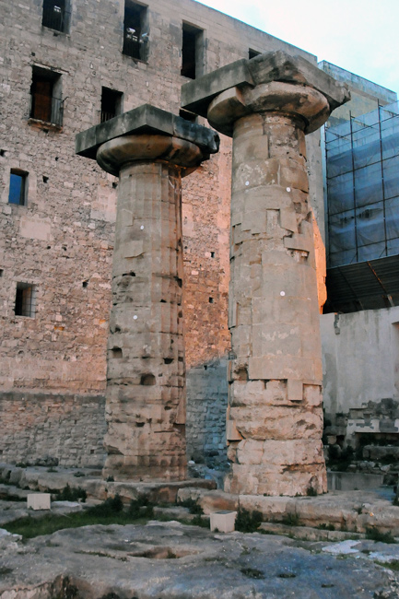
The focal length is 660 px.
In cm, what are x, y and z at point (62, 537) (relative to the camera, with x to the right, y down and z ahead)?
(-135, 234, 649)

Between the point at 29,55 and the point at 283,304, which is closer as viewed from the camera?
the point at 283,304

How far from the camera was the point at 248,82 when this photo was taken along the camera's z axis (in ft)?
28.1

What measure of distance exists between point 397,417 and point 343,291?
275 inches

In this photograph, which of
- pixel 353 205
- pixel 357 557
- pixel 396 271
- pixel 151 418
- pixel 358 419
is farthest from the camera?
pixel 353 205

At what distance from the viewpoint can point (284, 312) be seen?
8.16 m

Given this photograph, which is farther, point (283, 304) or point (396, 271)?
point (396, 271)

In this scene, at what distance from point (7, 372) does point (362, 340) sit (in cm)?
863

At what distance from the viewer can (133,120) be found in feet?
33.2

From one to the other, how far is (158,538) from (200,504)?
1574mm

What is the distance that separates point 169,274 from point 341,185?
15.1 meters

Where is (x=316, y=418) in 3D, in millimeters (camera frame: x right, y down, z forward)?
(1434, 1462, 8109)

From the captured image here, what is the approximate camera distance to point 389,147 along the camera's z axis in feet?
74.3

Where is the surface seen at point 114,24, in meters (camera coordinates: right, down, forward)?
(-2.46, -7.98, 19.20)

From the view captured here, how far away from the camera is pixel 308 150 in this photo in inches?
915

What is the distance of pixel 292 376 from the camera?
7.99 meters

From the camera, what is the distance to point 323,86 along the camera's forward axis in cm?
888

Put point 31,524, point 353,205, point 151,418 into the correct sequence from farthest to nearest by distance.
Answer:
1. point 353,205
2. point 151,418
3. point 31,524

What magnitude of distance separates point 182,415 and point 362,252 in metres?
14.1

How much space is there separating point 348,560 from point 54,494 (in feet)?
17.9

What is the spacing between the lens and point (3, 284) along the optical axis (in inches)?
628

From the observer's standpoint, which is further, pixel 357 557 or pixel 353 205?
pixel 353 205

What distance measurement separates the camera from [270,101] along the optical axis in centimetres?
861
